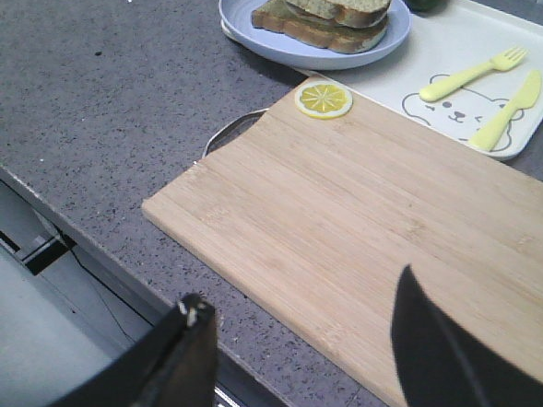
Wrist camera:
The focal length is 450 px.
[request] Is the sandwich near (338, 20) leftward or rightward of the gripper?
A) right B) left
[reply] A)
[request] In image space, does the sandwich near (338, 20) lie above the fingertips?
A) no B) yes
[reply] B)
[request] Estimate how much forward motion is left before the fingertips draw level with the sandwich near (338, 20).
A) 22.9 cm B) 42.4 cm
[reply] B)
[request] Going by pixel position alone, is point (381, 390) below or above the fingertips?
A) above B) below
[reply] B)
